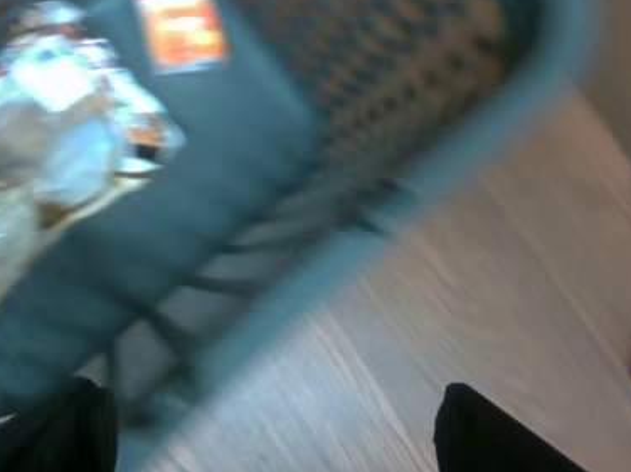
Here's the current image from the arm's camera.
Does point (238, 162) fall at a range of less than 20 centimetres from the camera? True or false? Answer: False
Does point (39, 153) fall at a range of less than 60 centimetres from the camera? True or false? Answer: True
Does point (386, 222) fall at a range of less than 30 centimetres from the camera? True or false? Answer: True
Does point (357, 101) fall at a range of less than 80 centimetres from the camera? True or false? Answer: True
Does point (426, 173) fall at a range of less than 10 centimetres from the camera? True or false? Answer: False
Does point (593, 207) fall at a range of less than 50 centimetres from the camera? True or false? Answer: False
